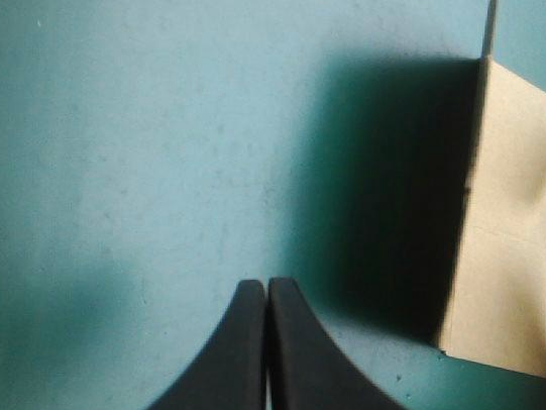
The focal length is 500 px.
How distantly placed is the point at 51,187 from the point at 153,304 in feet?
0.205

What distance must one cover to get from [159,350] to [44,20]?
0.143 meters

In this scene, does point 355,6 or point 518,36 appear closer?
point 355,6

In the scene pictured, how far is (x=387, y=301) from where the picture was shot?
26.6 cm

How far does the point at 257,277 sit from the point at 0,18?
5.94 inches

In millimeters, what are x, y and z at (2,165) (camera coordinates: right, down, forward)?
(-102, -15, 188)

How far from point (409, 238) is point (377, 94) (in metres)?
0.082

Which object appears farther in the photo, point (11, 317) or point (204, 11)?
point (204, 11)

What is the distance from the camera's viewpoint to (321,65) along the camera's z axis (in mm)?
261

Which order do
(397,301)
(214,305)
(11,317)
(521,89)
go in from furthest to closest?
(521,89) → (397,301) → (214,305) → (11,317)

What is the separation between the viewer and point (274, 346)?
9.5 centimetres

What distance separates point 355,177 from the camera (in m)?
0.264

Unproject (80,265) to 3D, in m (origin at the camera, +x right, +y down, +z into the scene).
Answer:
(-0.076, 0.024, 0.197)

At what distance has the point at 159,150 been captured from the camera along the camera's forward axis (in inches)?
8.51

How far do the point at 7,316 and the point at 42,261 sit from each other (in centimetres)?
2.3

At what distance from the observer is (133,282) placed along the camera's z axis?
0.676 ft

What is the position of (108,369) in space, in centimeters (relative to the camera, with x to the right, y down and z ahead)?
(-6.5, 6.4, 19.9)

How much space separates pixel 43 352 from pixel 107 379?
26 millimetres

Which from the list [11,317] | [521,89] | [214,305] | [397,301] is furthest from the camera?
[521,89]

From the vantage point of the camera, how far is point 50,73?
19.8cm

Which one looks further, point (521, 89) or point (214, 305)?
point (521, 89)

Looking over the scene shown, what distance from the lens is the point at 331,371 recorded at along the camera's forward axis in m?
0.079

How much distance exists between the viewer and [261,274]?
0.767ft
